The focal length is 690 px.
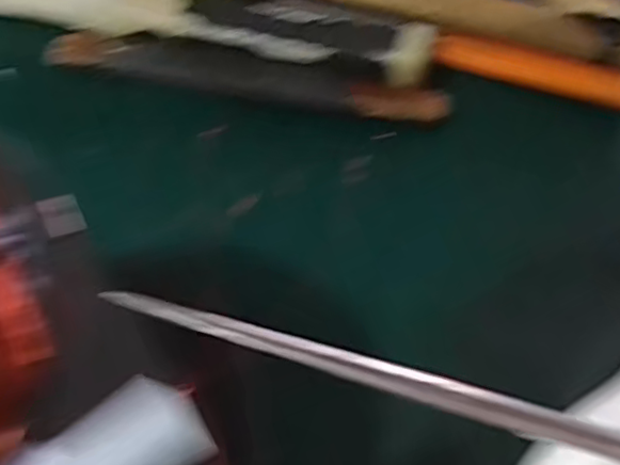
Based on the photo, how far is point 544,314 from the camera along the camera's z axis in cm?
33.2

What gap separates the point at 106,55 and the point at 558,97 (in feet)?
0.850

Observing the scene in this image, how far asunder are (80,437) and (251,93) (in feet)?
0.824

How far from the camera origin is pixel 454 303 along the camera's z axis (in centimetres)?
33.4

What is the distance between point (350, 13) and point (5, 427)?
30.3cm

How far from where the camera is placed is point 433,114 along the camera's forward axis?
1.225 feet

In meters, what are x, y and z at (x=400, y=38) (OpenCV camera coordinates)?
(0.050, -0.106, 0.377)

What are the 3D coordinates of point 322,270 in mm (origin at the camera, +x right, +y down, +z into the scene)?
(6, 17, 317)

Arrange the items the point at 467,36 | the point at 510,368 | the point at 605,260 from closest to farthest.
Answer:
the point at 510,368 → the point at 605,260 → the point at 467,36

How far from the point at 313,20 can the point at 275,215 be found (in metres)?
0.134

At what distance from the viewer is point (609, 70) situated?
364 millimetres

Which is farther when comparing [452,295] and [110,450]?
[452,295]

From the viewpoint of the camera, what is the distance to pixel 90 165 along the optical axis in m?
0.342

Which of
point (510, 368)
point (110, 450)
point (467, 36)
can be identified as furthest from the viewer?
point (467, 36)

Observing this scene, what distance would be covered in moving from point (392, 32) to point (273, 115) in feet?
0.265

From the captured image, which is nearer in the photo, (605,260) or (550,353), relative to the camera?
(550,353)

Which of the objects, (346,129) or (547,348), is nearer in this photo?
(547,348)

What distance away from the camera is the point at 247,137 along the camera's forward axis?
363 millimetres

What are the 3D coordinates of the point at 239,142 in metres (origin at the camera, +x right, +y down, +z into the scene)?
(-0.037, -0.047, 0.361)

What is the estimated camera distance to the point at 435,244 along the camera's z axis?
349 mm

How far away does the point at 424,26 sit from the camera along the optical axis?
381mm

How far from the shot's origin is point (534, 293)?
1.113 ft

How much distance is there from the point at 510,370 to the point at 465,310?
3.6 centimetres
